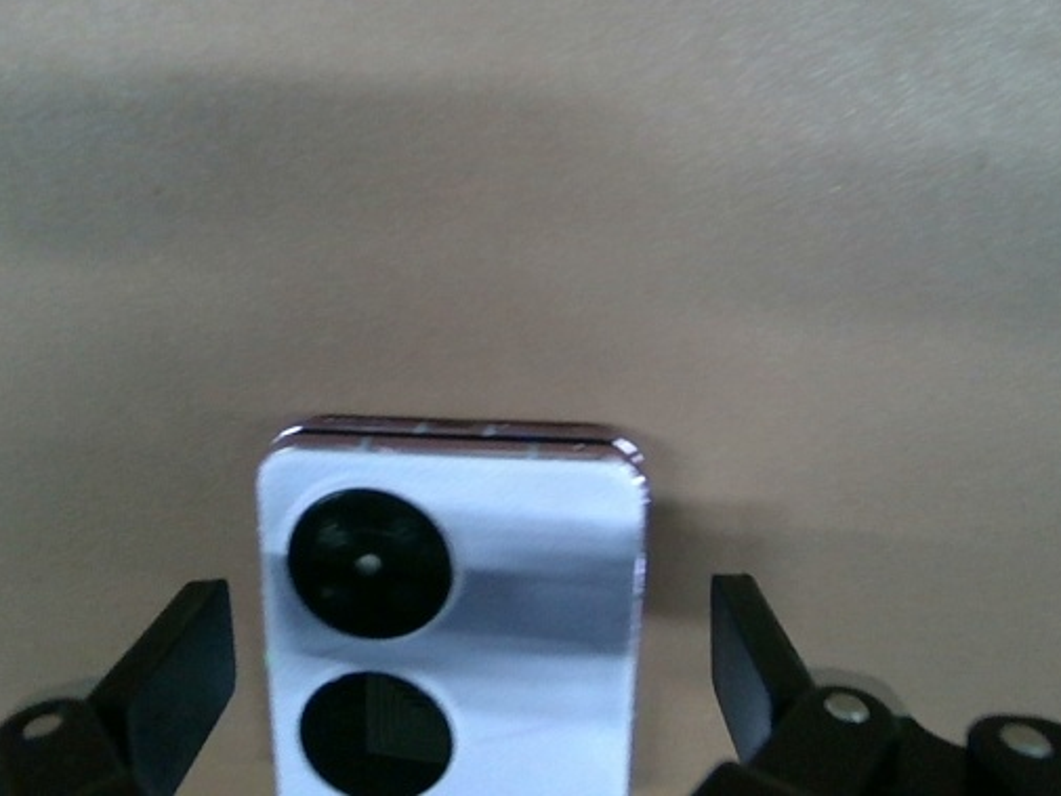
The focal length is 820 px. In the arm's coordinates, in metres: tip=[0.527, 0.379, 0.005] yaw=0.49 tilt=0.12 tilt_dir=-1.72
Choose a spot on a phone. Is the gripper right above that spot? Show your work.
Phone: at (452, 563)
Going straight down, the gripper lands at: (472, 591)
Error right in the image ≈ -0.001 m
Error up in the image ≈ 0.012 m
Image right, in the arm's axes = (cos(yaw), sin(yaw)) = (cos(0.49), sin(0.49)) = (0.882, 0.471)
Image up, in the arm's axes = (-sin(yaw), cos(yaw)) = (-0.471, 0.882)
Move = error right × image right + error up × image up = -0.001 × (0.882, 0.471) + 0.012 × (-0.471, 0.882) = (-0.007, 0.010) m
Goal = tip + move = (0.527, 0.379) + (-0.007, 0.010) = (0.520, 0.389) m
Length of the move = √((-0.007)² + 0.010²) = 0.012 m
Lined up (within 0.02 m)? 0.012 < 0.02, so yes
